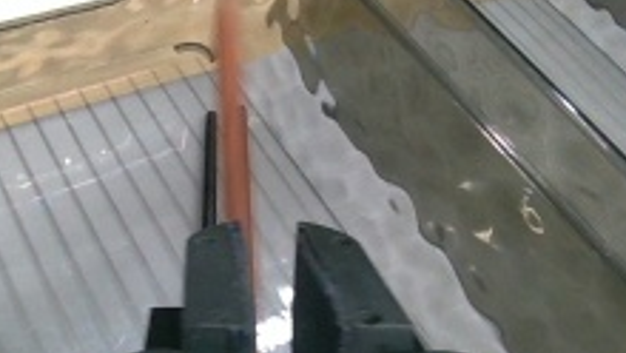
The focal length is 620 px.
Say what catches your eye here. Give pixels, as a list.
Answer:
- reddish chopstick [243, 214]

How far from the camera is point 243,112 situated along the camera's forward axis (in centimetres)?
24.1

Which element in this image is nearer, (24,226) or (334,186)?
(24,226)

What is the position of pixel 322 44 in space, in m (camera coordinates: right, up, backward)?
(0.002, 0.042, -0.208)

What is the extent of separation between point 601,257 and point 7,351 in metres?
0.155

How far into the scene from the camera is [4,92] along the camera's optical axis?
20.9cm

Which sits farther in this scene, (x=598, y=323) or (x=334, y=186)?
(x=334, y=186)

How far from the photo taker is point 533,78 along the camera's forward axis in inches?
6.95

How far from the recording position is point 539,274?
0.161 meters

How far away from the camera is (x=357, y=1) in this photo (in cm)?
18.7

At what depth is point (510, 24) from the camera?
32.5 cm

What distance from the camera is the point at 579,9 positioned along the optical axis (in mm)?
342

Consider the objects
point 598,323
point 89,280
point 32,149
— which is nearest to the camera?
point 598,323

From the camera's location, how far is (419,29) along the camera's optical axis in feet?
0.668

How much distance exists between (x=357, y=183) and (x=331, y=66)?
0.039 metres

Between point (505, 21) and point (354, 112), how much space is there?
0.155m

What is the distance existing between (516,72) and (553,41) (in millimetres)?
160

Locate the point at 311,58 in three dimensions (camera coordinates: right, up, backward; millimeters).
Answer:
(-2, 39, -215)
